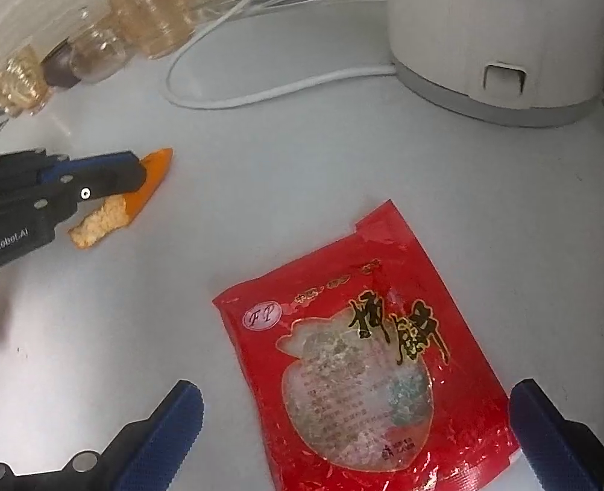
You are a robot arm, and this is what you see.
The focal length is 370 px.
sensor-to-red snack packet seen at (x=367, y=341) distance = 13.3 cm
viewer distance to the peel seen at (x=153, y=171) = 20.9 cm
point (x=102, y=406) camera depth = 15.6 cm
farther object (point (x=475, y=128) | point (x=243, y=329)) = Point (x=475, y=128)
